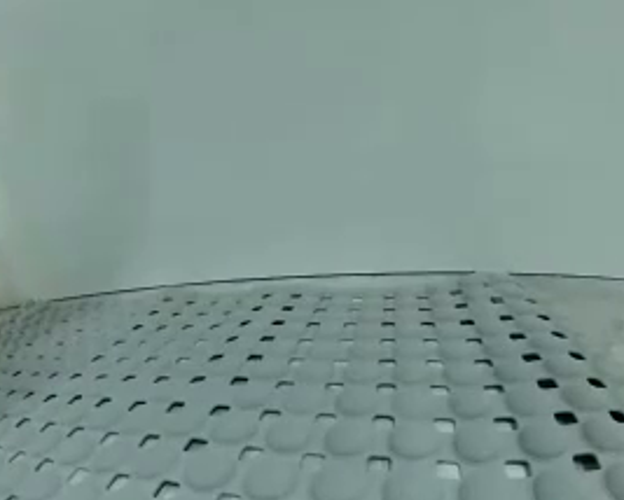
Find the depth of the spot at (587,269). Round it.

13 inches

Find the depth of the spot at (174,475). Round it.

5 inches

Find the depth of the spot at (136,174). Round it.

16 inches

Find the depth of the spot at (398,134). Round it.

14 inches

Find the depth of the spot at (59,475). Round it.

5 inches

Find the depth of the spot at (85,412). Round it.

7 inches

